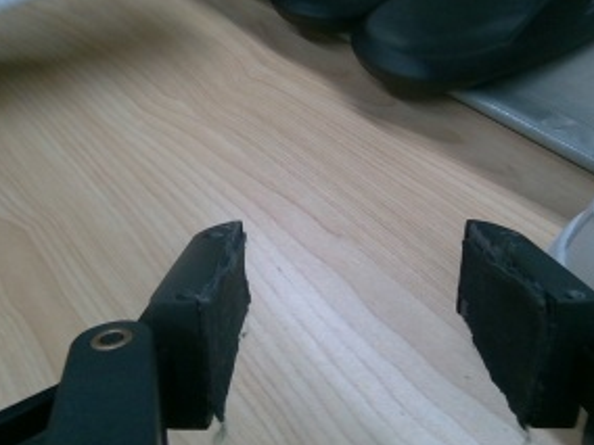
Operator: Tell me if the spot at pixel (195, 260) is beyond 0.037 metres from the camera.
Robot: Yep.
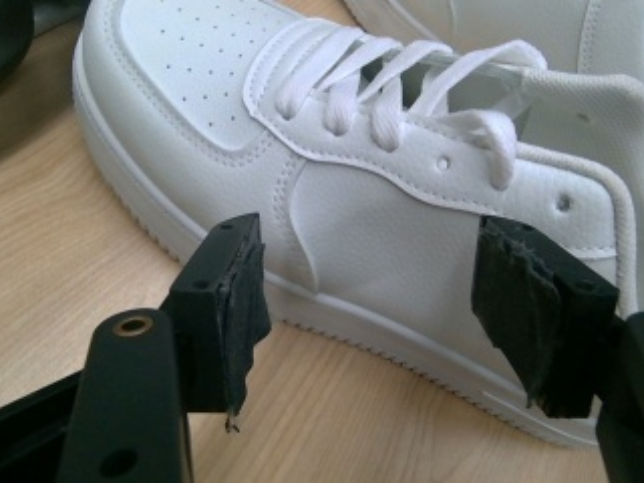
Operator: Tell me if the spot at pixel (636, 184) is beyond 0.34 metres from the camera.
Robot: Nope.
